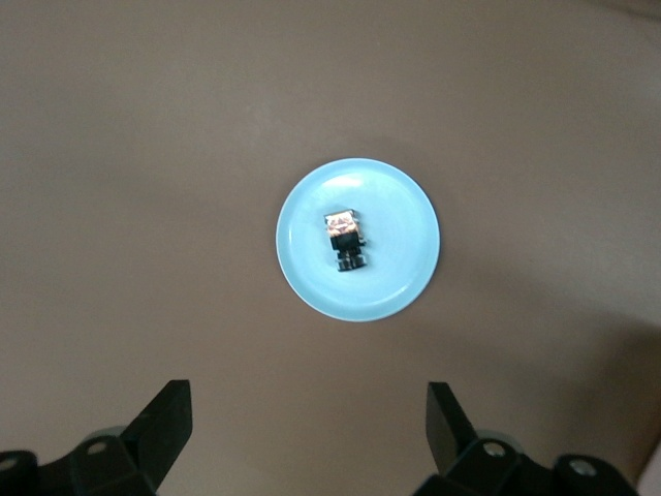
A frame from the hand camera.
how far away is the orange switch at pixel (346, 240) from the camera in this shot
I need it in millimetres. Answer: Roughly 449 millimeters.
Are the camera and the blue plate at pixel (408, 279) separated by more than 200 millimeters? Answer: Yep.
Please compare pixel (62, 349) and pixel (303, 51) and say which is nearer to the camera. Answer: Pixel (303, 51).
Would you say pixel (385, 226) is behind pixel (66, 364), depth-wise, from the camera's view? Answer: Nope.
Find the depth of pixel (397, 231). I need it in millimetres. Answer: Roughly 457 millimeters.
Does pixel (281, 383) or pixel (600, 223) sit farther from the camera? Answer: Pixel (281, 383).
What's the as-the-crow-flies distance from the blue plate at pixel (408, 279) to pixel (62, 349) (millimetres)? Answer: Roughly 482 millimeters.
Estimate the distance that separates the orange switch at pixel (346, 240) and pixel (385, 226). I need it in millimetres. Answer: Roughly 49 millimeters.
